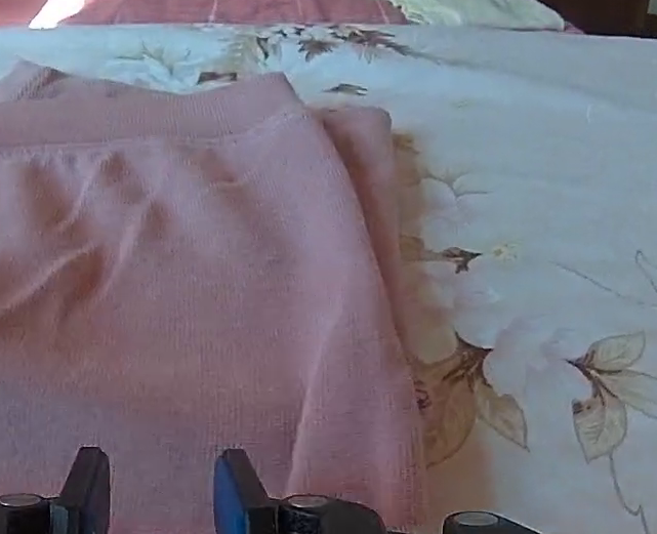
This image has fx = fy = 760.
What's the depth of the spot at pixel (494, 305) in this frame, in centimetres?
27.6 centimetres
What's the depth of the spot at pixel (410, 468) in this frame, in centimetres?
20.9 centimetres
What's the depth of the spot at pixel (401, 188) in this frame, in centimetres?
33.8 centimetres
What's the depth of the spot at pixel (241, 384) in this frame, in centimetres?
22.8 centimetres
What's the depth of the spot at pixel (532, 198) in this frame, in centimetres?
33.7 centimetres
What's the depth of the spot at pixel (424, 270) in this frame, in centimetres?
29.2 centimetres
